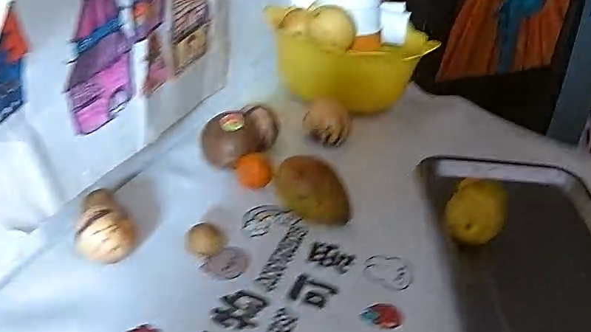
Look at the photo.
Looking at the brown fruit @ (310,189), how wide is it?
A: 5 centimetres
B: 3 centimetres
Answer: A
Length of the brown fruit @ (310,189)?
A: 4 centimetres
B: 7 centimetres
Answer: B
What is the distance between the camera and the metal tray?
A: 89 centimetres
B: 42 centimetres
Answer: B
